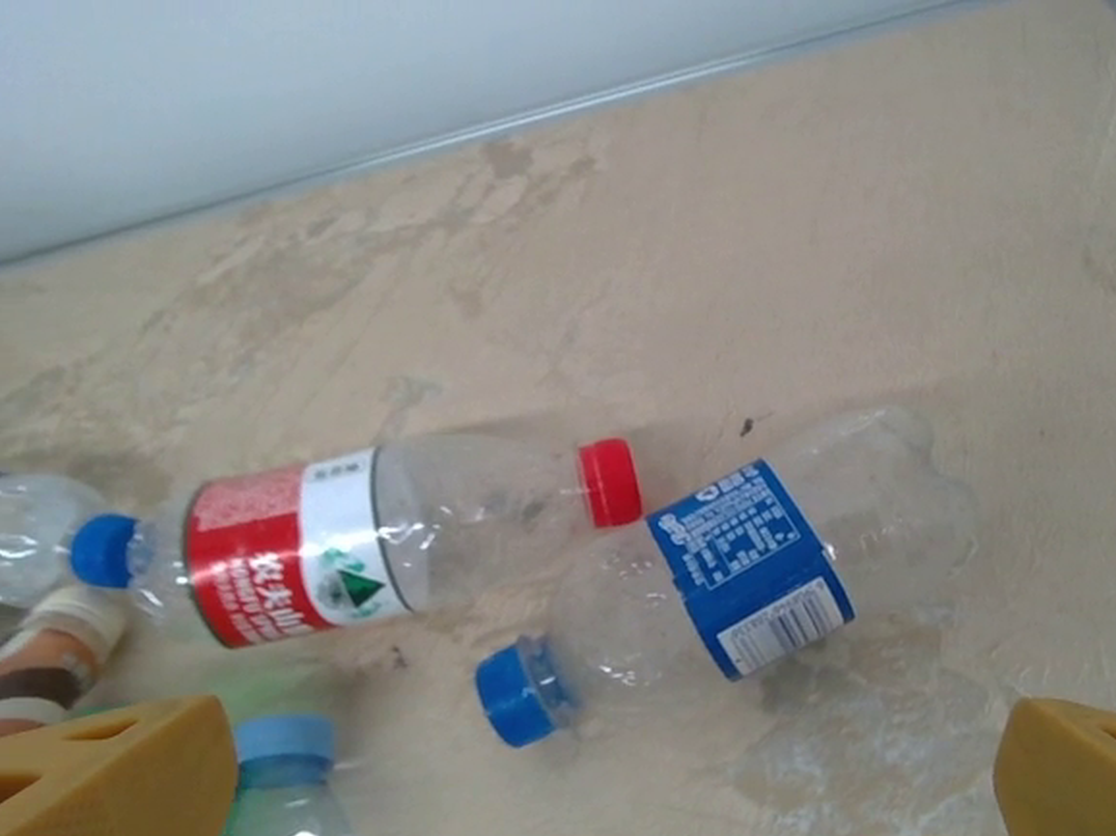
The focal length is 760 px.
Query: Can I get the width of the blue-labelled bottle @ (767, 570), in meters?
Result: Roughly 0.055 meters
Query: Please identify which of the red-capped bottle @ (381, 541) and the blue-labelled bottle @ (767, 570) is nearest the camera.
Result: The blue-labelled bottle
Query: The blue-labelled bottle @ (767, 570), length end to end, in meters?
Result: Roughly 0.155 meters
